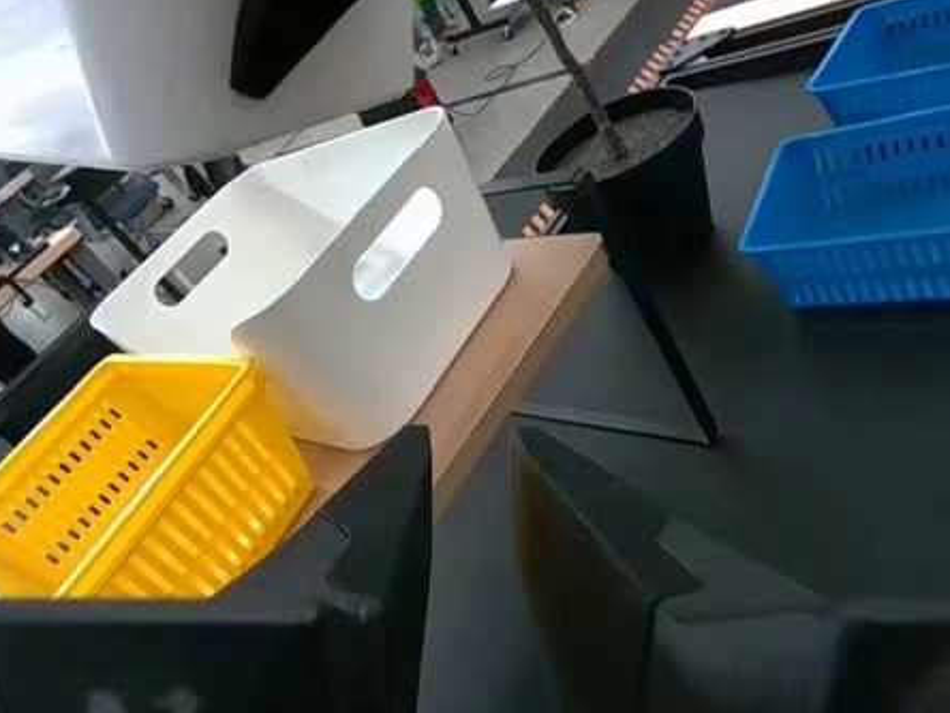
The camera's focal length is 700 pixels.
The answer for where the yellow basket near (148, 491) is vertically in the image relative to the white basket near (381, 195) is down.
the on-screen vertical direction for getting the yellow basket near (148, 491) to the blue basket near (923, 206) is up
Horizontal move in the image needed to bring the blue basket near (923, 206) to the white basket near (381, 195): left.
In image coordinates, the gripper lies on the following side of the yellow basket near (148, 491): right.
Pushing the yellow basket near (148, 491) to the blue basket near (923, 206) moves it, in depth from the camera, farther
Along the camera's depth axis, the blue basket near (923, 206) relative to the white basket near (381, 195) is farther.
